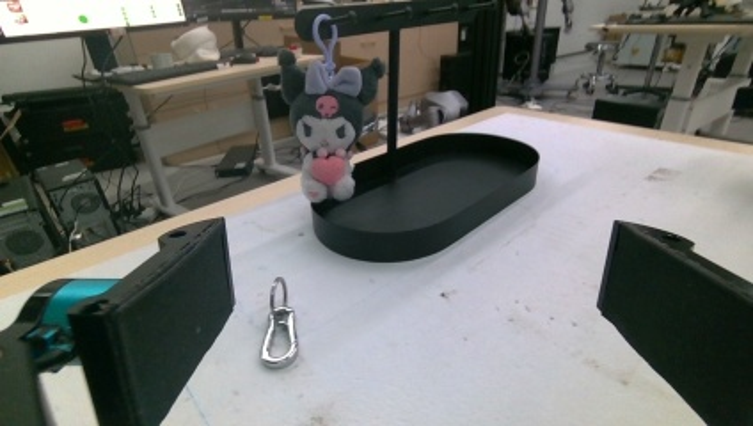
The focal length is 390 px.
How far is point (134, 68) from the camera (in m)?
1.459
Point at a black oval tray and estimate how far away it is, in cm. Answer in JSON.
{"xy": [441, 183], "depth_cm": 46.0}
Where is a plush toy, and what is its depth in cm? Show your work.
Pixel: (327, 96)
Endpoints: (317, 202), (330, 71)
Size in pixels = sqrt((330 - 317)^2 + (202 - 71)^2) = 132 px
Real size: about 12.1 cm
Depth = focal length * real size / size in pixels = 390 * 12.1 / 132 = 35.8 cm
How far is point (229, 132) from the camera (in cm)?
194.9
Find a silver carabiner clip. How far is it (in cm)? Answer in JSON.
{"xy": [281, 313], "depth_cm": 27.9}
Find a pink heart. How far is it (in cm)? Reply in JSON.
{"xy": [327, 167], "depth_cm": 35.5}
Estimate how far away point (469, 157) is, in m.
0.531
